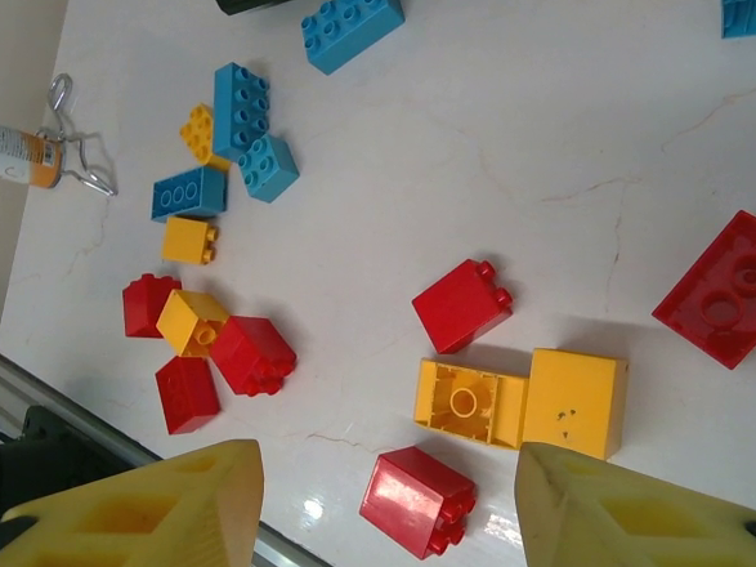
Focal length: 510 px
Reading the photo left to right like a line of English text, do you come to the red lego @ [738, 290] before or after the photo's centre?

after

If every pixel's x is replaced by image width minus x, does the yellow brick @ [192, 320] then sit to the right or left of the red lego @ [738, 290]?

right

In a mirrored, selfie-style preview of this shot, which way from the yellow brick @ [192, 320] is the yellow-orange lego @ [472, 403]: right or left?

left

